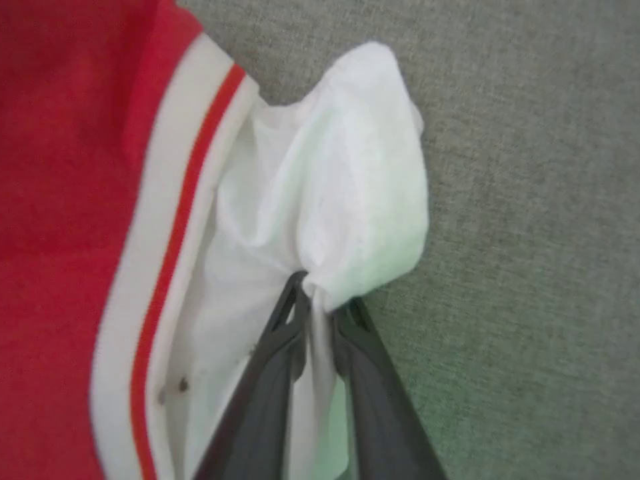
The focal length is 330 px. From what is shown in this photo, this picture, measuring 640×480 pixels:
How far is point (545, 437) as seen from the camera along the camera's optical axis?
0.326ft

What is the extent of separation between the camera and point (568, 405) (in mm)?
100

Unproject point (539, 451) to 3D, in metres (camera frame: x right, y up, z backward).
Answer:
(0.068, -0.065, -0.100)

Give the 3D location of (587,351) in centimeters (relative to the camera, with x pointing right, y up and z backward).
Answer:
(8.2, -3.5, -10.0)

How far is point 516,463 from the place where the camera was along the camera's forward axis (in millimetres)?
99

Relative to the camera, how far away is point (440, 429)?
9.8 cm

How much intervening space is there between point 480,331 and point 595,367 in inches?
1.55

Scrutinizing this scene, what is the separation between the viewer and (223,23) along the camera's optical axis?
0.100 meters

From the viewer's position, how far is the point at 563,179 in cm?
10.1

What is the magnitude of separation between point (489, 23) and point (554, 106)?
3.4 centimetres

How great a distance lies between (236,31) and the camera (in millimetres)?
100

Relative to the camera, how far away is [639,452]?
0.101 m

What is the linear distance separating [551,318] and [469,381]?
3.2 cm
